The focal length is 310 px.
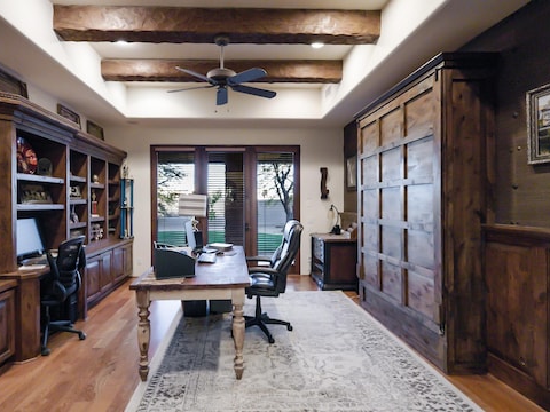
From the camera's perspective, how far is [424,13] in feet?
8.19

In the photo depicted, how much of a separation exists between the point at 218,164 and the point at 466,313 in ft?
14.0

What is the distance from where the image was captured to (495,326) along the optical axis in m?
2.54

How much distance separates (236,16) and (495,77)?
2.19 meters

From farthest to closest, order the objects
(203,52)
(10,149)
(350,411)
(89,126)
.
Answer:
1. (89,126)
2. (203,52)
3. (10,149)
4. (350,411)

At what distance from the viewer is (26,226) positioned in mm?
3078

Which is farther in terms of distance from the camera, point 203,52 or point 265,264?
point 265,264

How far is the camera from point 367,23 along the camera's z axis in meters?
3.09

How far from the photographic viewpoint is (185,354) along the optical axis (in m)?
2.64

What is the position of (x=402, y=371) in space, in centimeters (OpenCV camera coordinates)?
(97, 128, 255)

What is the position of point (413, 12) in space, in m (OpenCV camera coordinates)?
(1.08, -1.55, 2.62)

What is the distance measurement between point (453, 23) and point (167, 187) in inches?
181

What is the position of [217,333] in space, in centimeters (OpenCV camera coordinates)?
(-59, 127, 307)

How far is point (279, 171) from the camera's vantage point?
19.1ft

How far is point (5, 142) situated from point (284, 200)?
13.9ft

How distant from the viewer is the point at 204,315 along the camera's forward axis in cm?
352

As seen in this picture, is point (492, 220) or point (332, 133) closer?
point (492, 220)

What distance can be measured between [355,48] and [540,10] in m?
1.84

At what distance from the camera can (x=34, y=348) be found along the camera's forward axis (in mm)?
2458

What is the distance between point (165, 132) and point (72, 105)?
5.23ft

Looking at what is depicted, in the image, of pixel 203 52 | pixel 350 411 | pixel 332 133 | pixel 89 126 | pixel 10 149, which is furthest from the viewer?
pixel 332 133

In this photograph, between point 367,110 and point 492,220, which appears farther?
point 367,110

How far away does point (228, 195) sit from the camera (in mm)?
5696
